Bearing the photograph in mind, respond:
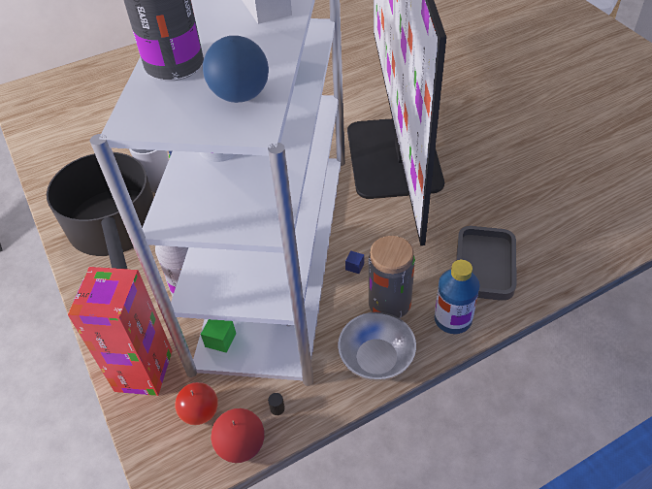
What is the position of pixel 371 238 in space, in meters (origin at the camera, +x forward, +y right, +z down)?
(1.195, 0.081, -0.011)

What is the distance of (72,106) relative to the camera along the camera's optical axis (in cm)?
147.9

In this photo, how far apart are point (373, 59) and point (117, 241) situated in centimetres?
76.7

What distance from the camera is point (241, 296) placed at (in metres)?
0.923

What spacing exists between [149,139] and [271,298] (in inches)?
12.50

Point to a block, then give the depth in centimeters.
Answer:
(354, 262), 112.8 centimeters

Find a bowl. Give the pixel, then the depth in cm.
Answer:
[376, 345], 104.6 cm

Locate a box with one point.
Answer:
(121,330)

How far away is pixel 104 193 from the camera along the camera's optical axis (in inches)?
50.91

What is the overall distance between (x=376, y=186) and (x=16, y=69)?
88.4 cm

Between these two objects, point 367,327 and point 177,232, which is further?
point 367,327

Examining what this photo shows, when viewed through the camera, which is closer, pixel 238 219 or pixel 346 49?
pixel 238 219

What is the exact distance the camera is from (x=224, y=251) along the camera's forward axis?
977 millimetres

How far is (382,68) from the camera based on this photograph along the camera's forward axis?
134.5 cm

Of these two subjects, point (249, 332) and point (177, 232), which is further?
point (249, 332)

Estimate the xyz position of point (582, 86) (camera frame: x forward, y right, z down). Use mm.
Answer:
(1448, 563, -346)

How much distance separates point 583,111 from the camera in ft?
4.578

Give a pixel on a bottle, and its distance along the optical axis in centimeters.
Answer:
[456, 298], 98.7 centimeters

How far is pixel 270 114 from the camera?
69.4 cm

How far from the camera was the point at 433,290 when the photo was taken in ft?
3.655

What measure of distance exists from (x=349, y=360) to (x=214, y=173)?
0.358m
